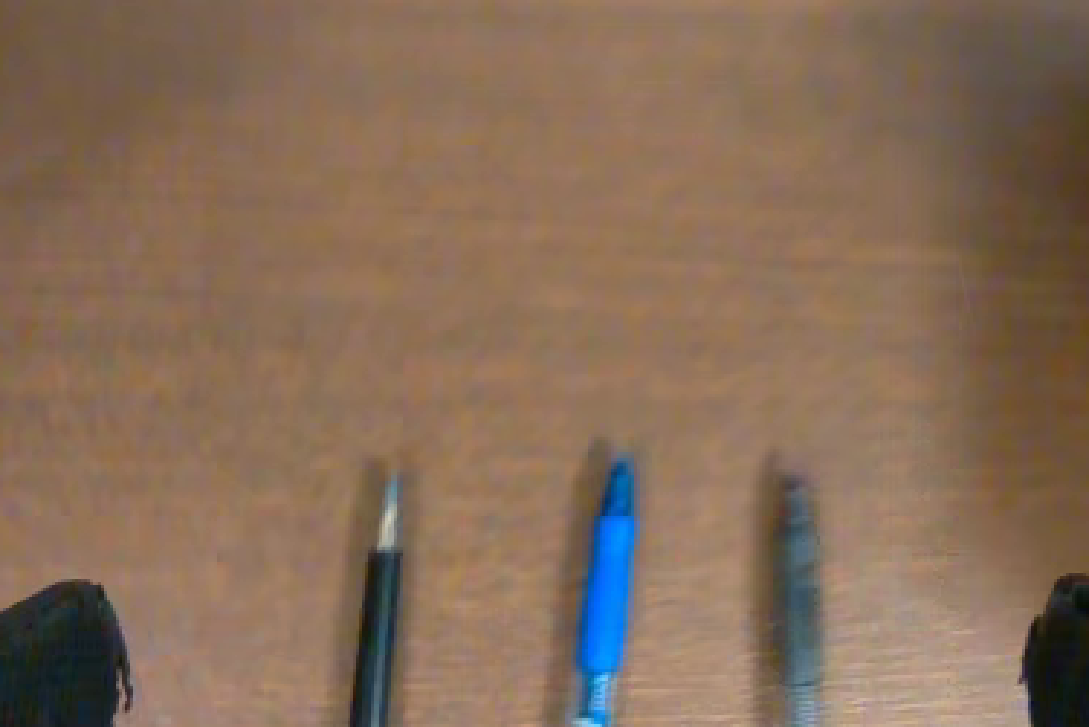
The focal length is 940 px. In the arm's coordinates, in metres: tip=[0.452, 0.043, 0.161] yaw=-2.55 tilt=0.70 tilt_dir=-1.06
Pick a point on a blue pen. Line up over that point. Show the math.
Blue pen: pixel (618, 525)
Spot straight below the gripper: (543, 566)
Gap right in the image ≈ 0.020 m
Gap up in the image ≈ 0.012 m
Image right, in the arm's axes = (cos(yaw), sin(yaw)) = (cos(-2.55), sin(-2.55)) = (-0.830, -0.558)
Image up, in the arm's axes = (-sin(yaw), cos(yaw)) = (0.558, -0.830)
Move = gap right × image right + gap up × image up = 0.020 × (-0.830, -0.558) + 0.012 × (0.558, -0.830) = (-0.010, -0.021) m
Goal = tip + move = (0.452, 0.043) + (-0.010, -0.021) = (0.442, 0.022) m
Distance to move = √((-0.010)² + (-0.021)²) = 0.023 m
Lined up before the move (within 0.02 m)? 0.023 ≥ 0.02, so no
